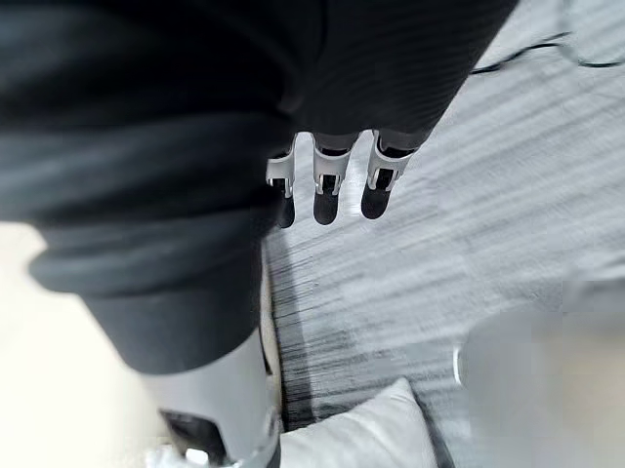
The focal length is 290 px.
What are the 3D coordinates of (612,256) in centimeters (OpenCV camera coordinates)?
(42.3, 1.4, 39.9)

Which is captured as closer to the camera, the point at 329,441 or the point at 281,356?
the point at 329,441

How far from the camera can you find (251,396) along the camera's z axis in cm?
7.7

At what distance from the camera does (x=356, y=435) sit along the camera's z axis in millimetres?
398

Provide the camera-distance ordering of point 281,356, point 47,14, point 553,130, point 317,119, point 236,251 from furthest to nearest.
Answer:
point 281,356
point 553,130
point 317,119
point 236,251
point 47,14

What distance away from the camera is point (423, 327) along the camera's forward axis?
0.495 m

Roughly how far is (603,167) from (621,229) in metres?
0.099

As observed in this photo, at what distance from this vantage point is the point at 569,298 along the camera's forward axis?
410mm

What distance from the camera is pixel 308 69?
0.062 m

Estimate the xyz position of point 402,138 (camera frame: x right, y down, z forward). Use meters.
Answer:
(0.039, -0.043, 0.117)

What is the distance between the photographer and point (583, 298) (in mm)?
403

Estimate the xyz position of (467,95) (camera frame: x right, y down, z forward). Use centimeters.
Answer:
(30.5, -28.9, 55.6)

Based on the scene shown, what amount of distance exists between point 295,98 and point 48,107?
0.145ft

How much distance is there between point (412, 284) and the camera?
20.56 inches

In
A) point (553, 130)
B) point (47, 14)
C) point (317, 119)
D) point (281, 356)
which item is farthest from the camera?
point (281, 356)

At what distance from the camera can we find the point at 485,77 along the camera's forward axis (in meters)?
0.546

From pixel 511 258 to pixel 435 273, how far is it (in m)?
0.113

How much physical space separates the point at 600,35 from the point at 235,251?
0.740 meters

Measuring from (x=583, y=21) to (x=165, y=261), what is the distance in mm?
770

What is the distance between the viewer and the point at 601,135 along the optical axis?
43.9 cm

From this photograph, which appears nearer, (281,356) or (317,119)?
(317,119)

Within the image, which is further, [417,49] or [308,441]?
[308,441]

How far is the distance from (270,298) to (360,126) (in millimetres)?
607
